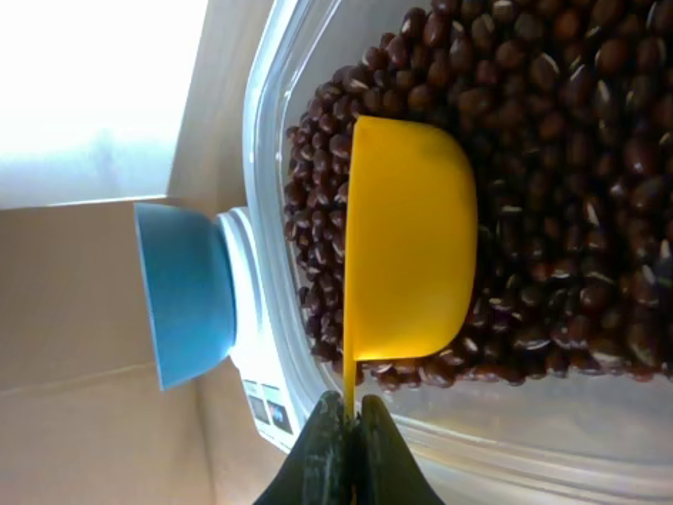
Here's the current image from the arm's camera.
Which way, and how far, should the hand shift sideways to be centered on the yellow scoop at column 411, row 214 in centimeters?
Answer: Right by 1.2 cm
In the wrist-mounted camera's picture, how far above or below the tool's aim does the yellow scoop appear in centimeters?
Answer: Up by 3.5 cm
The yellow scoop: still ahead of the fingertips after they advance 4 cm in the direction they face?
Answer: No
